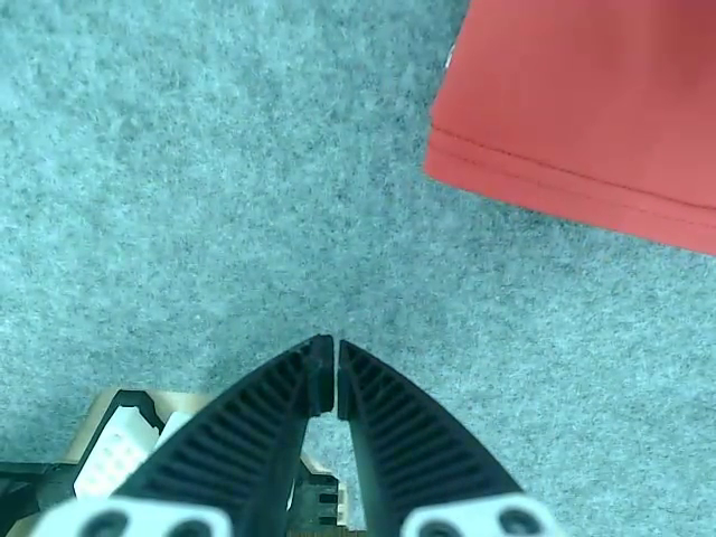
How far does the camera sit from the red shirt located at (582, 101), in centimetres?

18.8

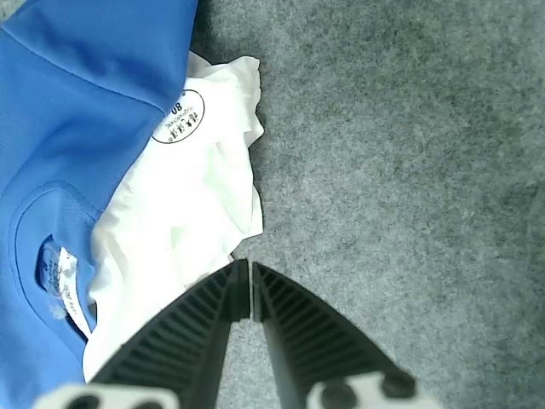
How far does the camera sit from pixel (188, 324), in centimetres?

10.1

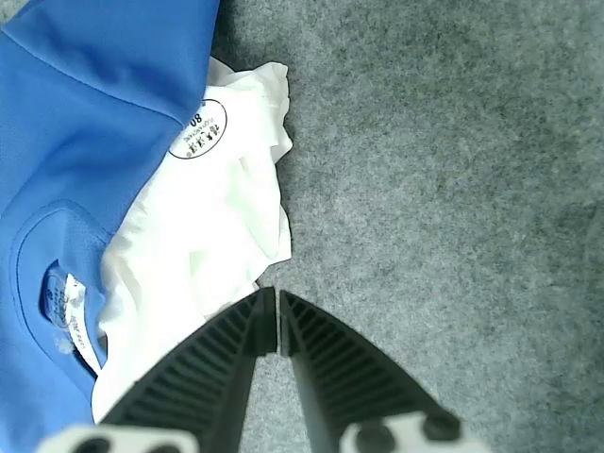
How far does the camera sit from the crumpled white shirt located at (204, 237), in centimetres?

20.0

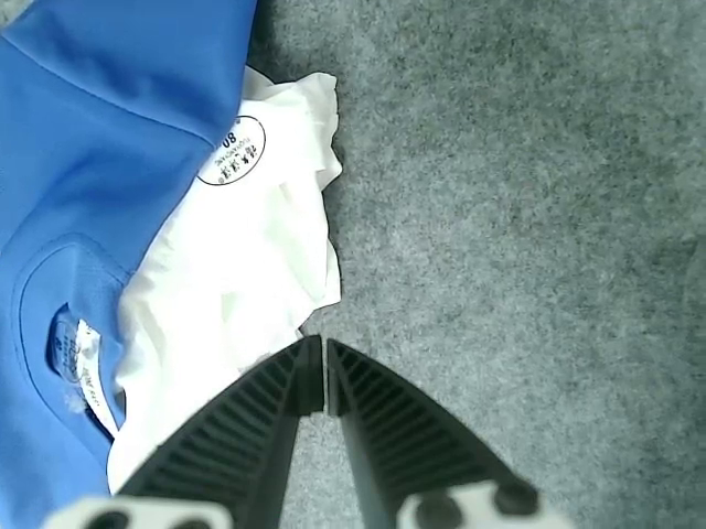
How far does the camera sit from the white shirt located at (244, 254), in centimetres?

19.8

